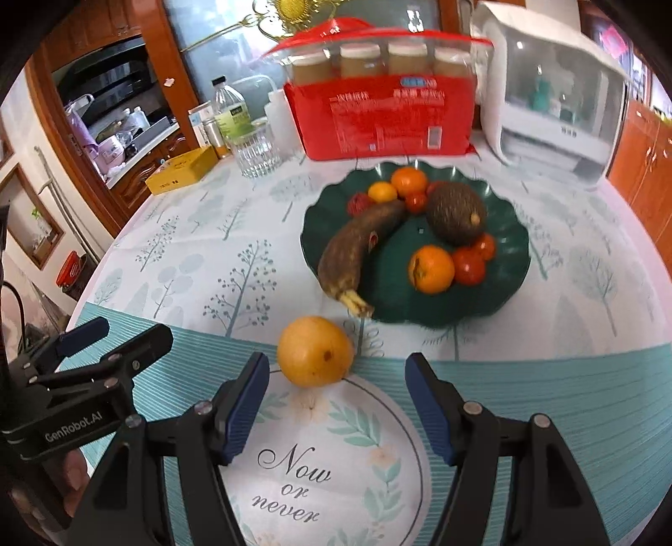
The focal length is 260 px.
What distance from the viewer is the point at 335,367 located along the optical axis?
6.37 inches

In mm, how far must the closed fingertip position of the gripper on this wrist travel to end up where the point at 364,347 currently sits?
80

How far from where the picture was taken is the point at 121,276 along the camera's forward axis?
33.4 centimetres

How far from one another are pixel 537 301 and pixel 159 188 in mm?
741

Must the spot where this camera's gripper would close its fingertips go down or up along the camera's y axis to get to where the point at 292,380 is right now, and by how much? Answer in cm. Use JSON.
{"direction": "down", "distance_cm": 2.8}

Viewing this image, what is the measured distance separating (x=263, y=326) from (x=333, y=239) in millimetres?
103

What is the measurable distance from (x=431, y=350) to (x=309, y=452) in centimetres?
12.4

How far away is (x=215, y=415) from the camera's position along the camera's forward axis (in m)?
0.07

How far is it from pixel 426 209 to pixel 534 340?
159 mm

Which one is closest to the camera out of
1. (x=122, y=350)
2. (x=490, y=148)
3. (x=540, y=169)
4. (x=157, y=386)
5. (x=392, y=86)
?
(x=122, y=350)

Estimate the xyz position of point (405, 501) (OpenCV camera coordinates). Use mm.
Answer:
(48, 149, 130)

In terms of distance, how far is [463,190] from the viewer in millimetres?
202

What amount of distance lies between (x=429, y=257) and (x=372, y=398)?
0.12 m

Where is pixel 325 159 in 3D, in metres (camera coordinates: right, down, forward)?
(-0.019, -0.217, 0.394)

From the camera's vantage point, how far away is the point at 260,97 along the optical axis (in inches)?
16.70

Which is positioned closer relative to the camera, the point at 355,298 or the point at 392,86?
the point at 355,298

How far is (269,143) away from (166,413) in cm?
42.6

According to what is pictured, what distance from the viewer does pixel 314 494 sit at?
0.14 metres

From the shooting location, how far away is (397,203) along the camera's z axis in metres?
0.25

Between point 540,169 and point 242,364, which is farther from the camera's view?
point 540,169

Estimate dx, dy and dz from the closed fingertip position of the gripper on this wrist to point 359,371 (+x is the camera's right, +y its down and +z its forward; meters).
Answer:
(0.017, 0.029, 0.065)

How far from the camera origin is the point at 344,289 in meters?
0.19

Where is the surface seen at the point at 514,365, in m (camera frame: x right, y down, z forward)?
(0.148, 0.064, 0.169)

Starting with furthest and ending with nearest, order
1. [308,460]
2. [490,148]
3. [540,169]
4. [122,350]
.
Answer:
1. [490,148]
2. [540,169]
3. [308,460]
4. [122,350]

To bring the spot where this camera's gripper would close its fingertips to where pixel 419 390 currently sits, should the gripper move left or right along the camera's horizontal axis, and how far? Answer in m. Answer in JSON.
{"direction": "right", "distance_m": 0.033}

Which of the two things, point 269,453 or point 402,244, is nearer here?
point 269,453

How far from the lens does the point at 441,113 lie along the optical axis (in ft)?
0.95
